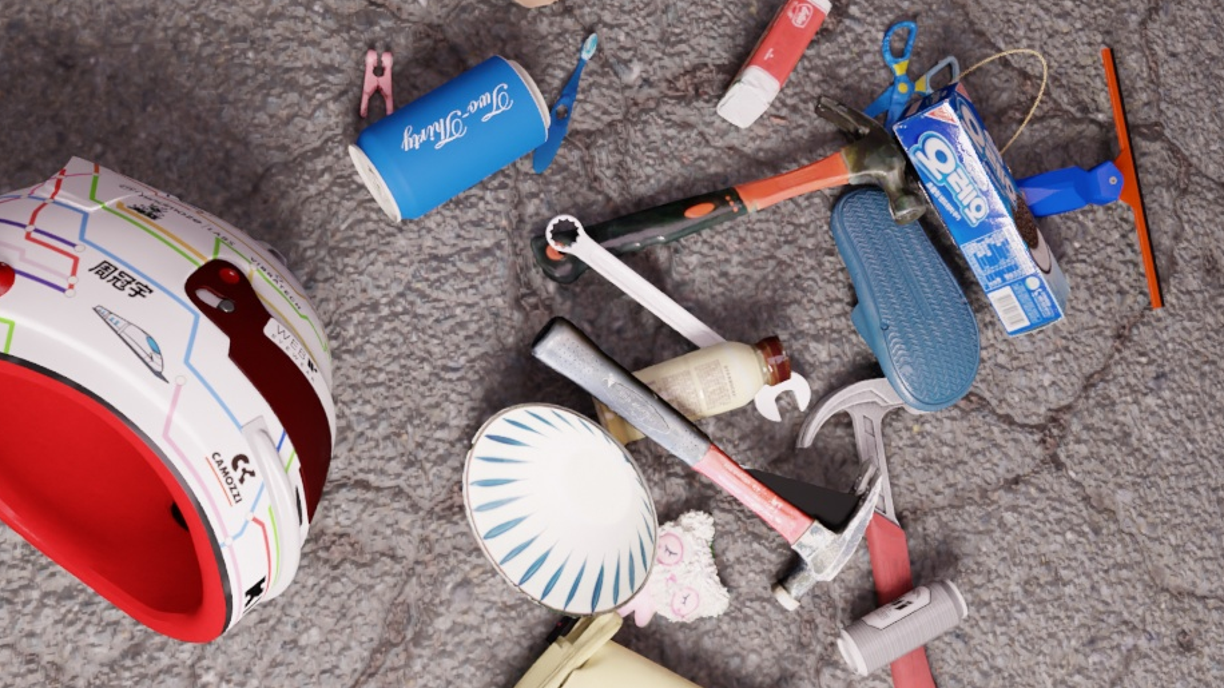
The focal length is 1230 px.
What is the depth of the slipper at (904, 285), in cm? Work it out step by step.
Edges: (842, 195), (962, 397)
Physical span across the line of sight: about 20.8 cm
Span in the image = sqrt((962 - 842)^2 + (397 - 195)^2) = 235 px
Depth = focal length * physical span / span in the image = 1230 * 20.8 / 235 = 108.9 cm
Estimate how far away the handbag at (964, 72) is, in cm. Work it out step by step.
Edges: (939, 61), (1030, 122)
Physical span across the line of sight: about 10.1 cm
Span in the image = sqrt((1030 - 939)^2 + (122 - 61)^2) = 110 px
Depth = focal length * physical span / span in the image = 1230 * 10.1 / 110 = 112.9 cm
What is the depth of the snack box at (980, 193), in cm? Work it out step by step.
Edges: (927, 98), (1049, 325)
Physical span across the line of sight: about 22.7 cm
Span in the image = sqrt((1049 - 927)^2 + (325 - 98)^2) = 258 px
Depth = focal length * physical span / span in the image = 1230 * 22.7 / 258 = 108.2 cm
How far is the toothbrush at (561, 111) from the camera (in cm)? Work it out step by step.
Edges: (596, 32), (538, 173)
Physical span across the line of sight: about 12.8 cm
Span in the image = sqrt((596 - 538)^2 + (173 - 32)^2) = 152 px
Depth = focal length * physical span / span in the image = 1230 * 12.8 / 152 = 103.6 cm
